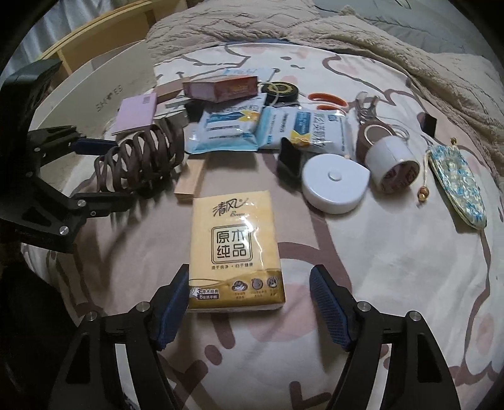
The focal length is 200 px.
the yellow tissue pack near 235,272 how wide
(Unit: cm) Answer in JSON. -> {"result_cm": 4.9}
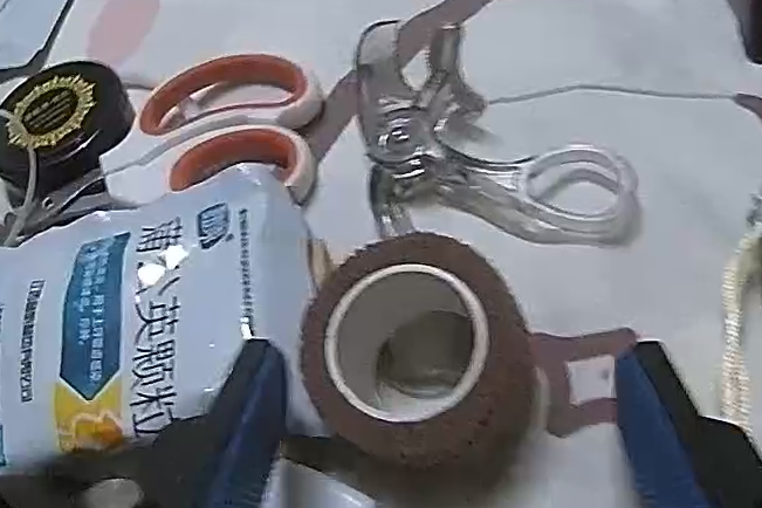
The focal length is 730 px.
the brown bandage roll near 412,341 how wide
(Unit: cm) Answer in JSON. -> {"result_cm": 4.0}
